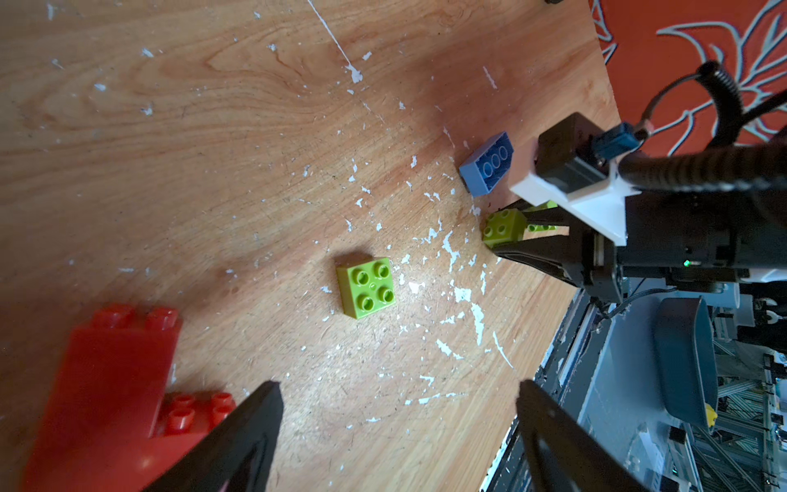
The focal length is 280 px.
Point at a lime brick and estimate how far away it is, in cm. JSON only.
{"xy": [365, 281], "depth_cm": 17.9}
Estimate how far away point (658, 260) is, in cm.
19.3
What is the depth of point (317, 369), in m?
0.178
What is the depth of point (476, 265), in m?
0.271
